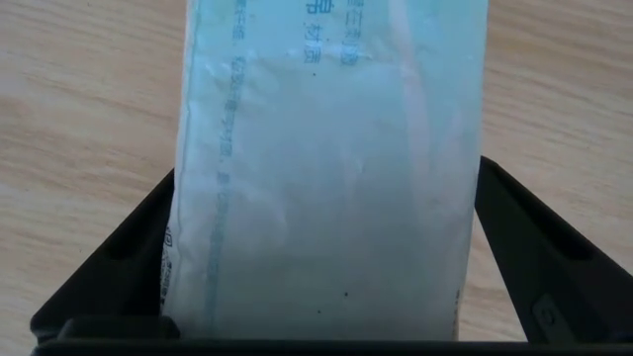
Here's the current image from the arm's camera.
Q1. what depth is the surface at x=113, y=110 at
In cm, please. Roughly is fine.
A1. About 18 centimetres

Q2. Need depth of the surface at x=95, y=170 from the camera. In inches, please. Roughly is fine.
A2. About 7 inches

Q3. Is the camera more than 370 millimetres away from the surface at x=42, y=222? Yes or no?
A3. No

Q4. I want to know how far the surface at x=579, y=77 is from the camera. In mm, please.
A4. About 176 millimetres

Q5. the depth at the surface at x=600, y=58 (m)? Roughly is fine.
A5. About 0.18 metres

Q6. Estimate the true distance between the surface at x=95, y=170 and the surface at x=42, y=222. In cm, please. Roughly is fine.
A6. About 4 centimetres

